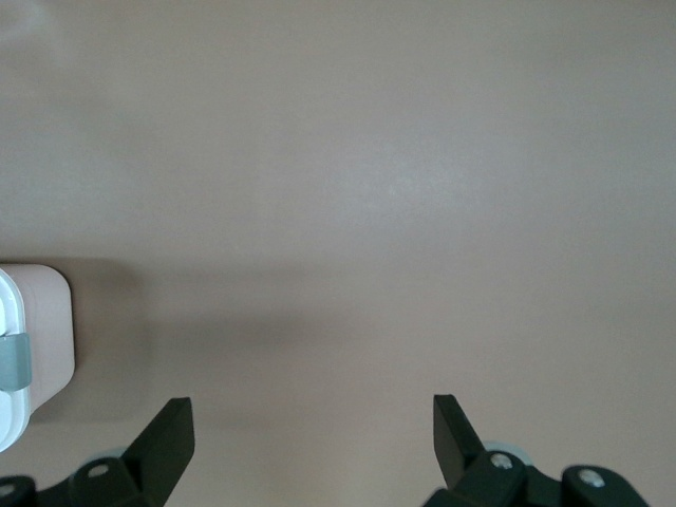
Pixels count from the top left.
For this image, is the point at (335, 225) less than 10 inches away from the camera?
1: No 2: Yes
1
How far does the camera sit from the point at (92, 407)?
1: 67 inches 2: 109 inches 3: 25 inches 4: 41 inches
3
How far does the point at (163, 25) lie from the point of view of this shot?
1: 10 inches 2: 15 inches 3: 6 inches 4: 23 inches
4
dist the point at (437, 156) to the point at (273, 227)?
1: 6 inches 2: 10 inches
2
